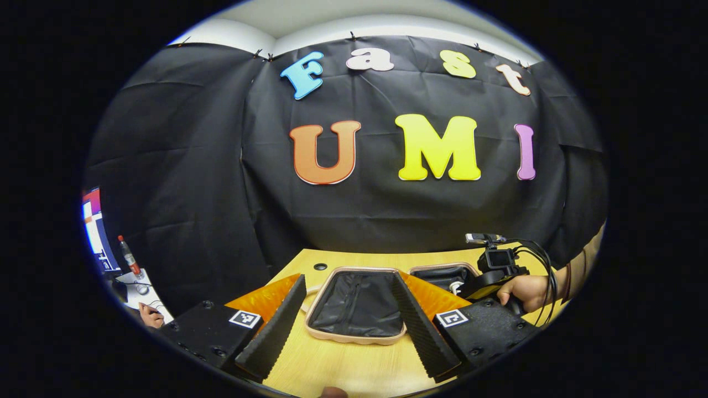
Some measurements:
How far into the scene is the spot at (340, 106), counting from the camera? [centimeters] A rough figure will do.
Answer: 60 centimeters
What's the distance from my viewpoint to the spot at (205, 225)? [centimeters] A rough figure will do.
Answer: 54 centimeters
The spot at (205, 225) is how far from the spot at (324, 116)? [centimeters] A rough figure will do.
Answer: 72 centimeters
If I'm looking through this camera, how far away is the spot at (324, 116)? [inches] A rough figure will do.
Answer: 24 inches
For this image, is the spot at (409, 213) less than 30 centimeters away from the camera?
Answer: no
